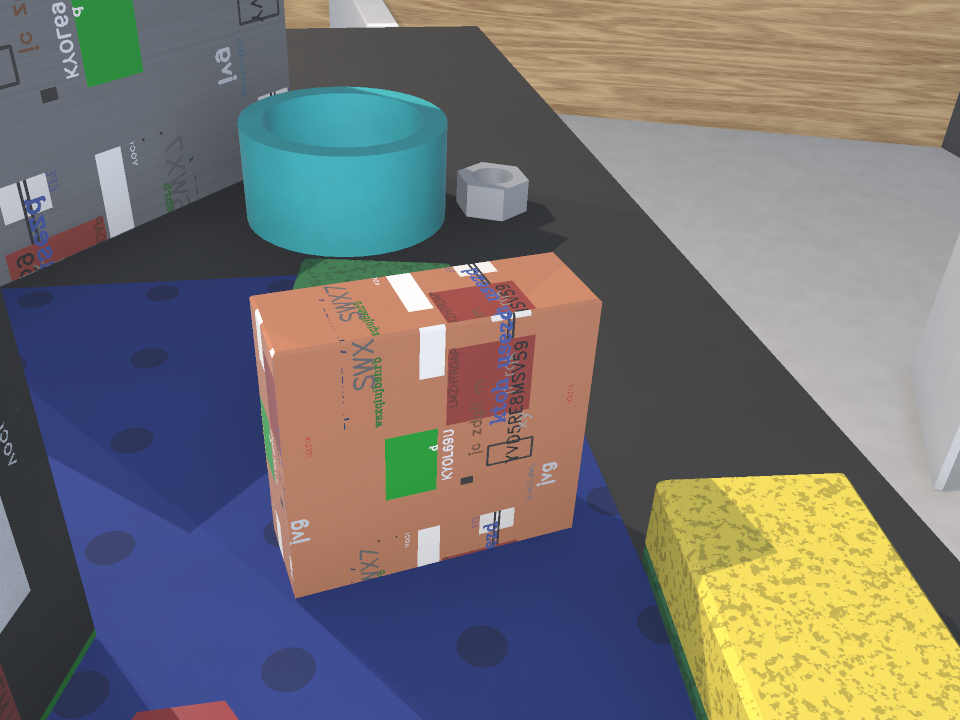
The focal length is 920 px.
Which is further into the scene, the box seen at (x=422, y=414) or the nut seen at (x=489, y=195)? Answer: The nut.
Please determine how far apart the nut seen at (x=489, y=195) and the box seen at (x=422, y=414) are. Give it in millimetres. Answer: 242 millimetres.
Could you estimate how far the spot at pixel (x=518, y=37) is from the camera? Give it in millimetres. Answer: 2846 millimetres.
